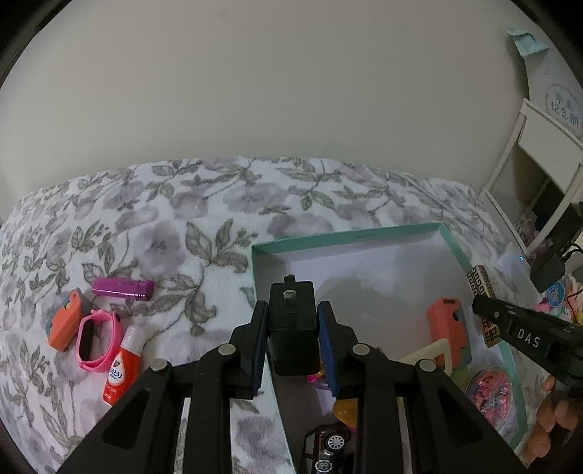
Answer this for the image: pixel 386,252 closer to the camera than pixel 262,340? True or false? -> false
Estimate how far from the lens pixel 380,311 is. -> 0.185 metres
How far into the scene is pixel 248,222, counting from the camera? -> 0.236 metres
